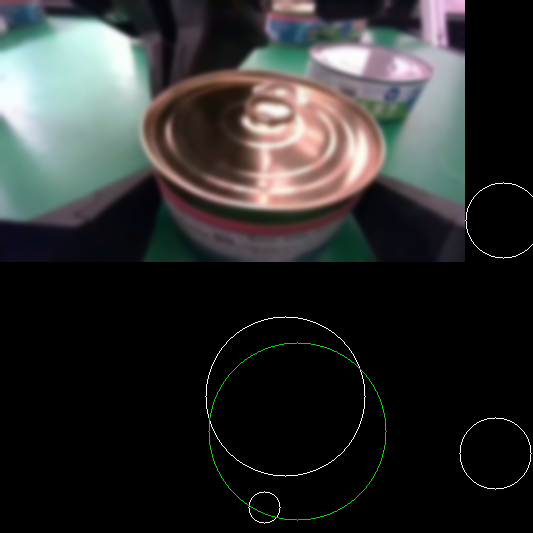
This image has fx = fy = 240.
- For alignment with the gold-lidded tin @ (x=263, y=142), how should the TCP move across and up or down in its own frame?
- Slide 0.0 cm to the right and 2.4 cm up.
